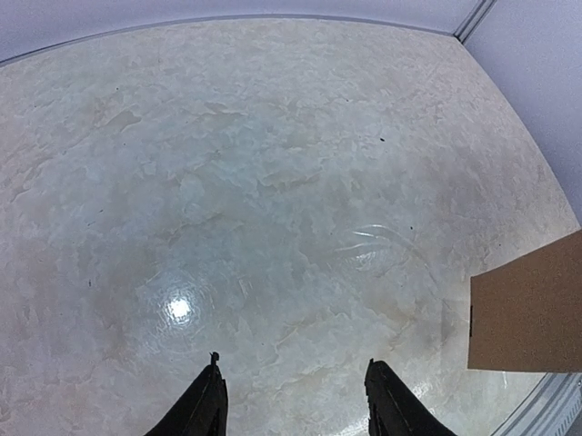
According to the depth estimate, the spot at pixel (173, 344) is 25.1 cm from the camera.
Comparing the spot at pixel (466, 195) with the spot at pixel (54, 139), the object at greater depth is the spot at pixel (466, 195).
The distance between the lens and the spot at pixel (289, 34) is 47.1 cm.
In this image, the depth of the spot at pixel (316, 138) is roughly 38.5 cm.
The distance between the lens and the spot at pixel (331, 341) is 28.7 cm.
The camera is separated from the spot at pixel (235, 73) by 40.1 cm.
